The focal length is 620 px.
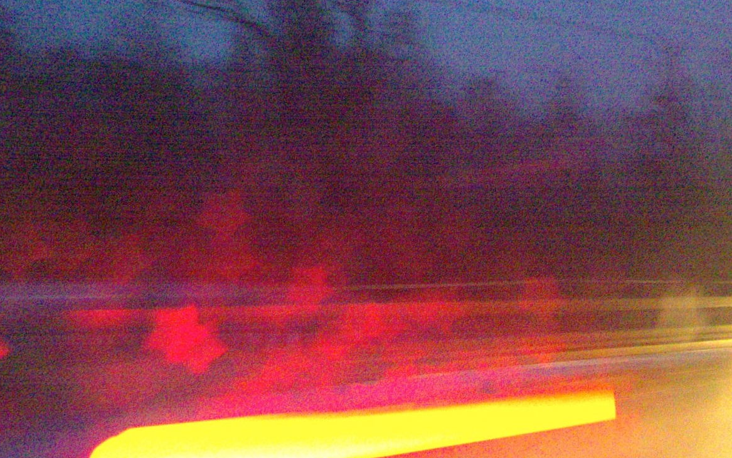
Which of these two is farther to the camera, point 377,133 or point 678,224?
point 678,224

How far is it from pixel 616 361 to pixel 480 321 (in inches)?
31.8

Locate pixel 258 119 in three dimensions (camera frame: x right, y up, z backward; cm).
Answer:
(-483, 479, -2920)

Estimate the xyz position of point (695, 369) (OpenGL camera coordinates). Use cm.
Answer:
(440, -179, -778)

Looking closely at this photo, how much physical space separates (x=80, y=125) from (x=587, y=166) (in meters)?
34.4

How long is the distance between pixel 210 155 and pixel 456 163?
43.3ft

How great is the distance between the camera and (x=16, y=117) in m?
21.1

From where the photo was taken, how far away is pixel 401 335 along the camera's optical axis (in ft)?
7.71

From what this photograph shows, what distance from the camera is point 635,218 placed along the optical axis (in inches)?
1461

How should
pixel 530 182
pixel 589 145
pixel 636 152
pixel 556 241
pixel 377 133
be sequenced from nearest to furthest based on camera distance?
pixel 530 182
pixel 556 241
pixel 377 133
pixel 589 145
pixel 636 152

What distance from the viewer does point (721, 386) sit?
291 inches

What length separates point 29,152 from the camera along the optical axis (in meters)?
22.5

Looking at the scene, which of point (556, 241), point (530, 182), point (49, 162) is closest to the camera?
point (49, 162)

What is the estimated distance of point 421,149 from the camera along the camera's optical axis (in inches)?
880

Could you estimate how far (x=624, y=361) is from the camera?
8.66 feet

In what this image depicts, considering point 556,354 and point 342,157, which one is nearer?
point 556,354

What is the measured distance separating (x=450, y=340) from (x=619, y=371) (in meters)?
0.86

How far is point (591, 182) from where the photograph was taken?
44.7 meters

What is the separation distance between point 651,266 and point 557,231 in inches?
371

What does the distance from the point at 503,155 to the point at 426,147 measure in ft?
14.3

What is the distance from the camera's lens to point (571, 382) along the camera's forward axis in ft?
8.35

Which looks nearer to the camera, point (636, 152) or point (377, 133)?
point (377, 133)

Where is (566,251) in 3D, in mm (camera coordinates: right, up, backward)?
(8084, -867, -24248)
